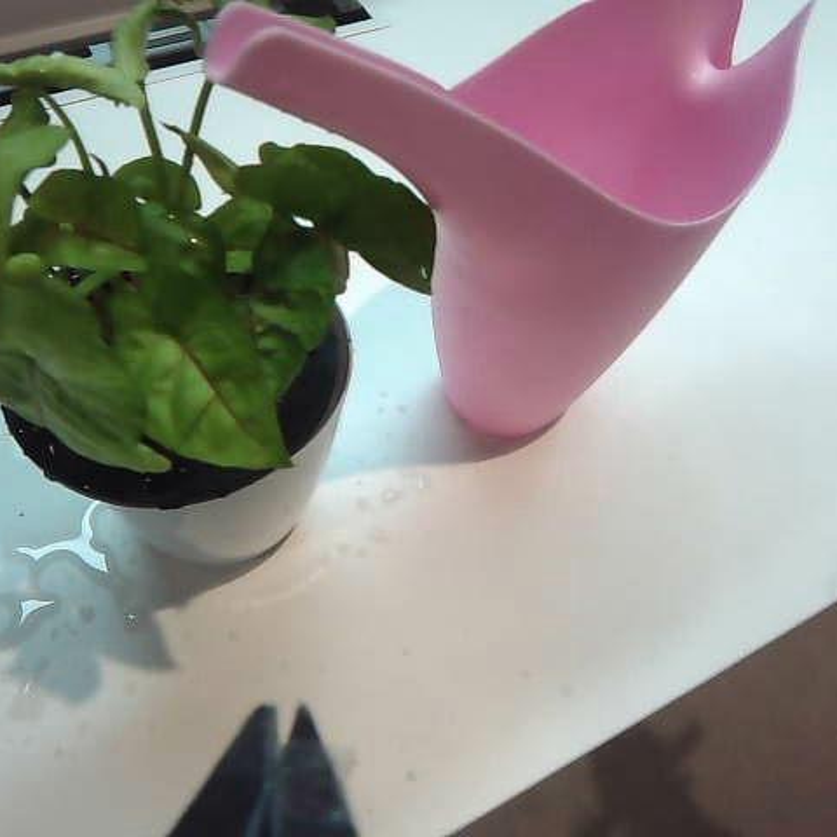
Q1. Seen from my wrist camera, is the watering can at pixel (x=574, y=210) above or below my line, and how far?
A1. up by 0.013 m

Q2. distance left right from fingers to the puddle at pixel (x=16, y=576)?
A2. left by 0.167 m

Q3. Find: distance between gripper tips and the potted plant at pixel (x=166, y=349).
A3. roughly 0.145 m

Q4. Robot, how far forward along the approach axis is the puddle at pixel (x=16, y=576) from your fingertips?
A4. roughly 0.247 m

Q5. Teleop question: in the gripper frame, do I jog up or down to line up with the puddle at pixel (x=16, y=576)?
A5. down

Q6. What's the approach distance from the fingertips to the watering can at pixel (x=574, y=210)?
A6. roughly 0.199 m

